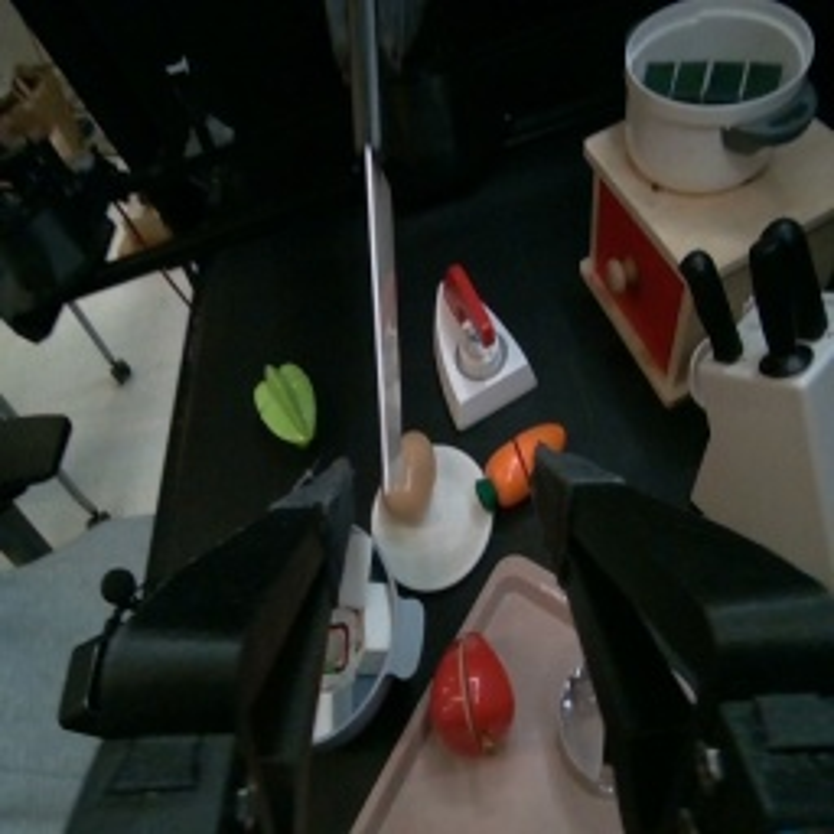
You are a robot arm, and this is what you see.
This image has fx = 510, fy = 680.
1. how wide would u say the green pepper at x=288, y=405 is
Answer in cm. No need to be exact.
6 cm
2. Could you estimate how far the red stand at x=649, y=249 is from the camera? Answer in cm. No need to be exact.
39 cm
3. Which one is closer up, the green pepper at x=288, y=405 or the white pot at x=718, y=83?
the white pot
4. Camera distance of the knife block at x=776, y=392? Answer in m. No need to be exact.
0.27 m
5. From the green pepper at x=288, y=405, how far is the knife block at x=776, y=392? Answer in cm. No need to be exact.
37 cm
